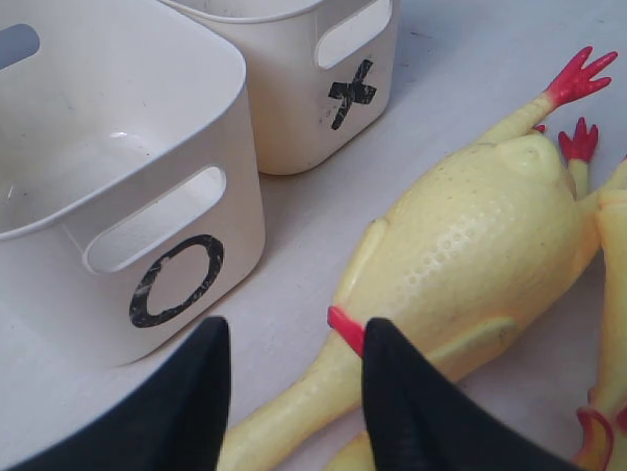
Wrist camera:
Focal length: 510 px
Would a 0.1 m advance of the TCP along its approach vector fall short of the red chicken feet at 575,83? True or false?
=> True
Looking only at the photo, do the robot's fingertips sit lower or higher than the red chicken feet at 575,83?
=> The robot's fingertips are lower in the photo.
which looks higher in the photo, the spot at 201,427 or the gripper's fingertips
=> In the photo, the gripper's fingertips appear higher than the spot at 201,427.
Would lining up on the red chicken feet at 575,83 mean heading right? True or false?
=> True
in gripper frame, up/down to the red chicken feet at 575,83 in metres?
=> 0.039 m up relative to the gripper axis.
